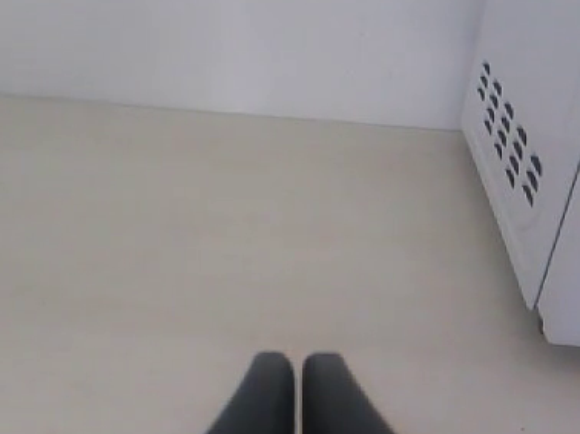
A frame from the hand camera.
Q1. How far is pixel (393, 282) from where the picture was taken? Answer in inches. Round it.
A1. 19in

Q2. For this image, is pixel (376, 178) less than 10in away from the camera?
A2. no

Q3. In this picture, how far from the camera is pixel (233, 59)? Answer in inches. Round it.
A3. 25in

